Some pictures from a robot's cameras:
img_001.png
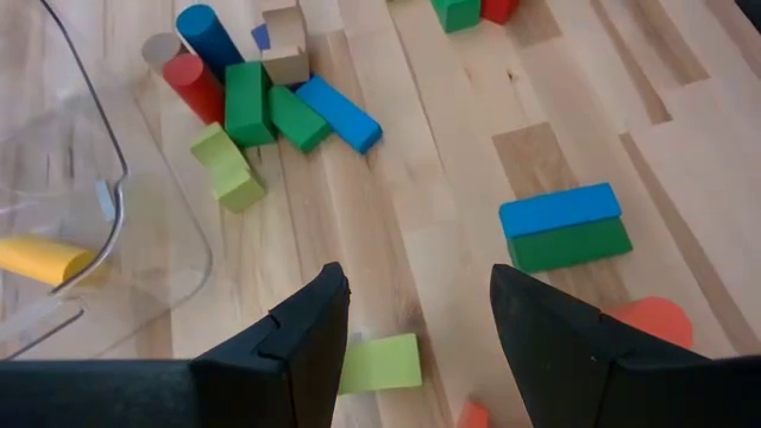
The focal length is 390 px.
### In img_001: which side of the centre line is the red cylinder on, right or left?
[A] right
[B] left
[B]

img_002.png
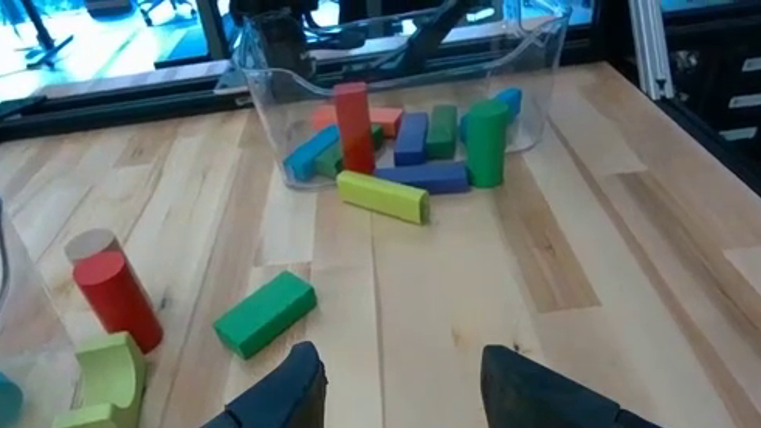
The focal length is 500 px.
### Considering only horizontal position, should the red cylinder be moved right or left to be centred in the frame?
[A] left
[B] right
[B]

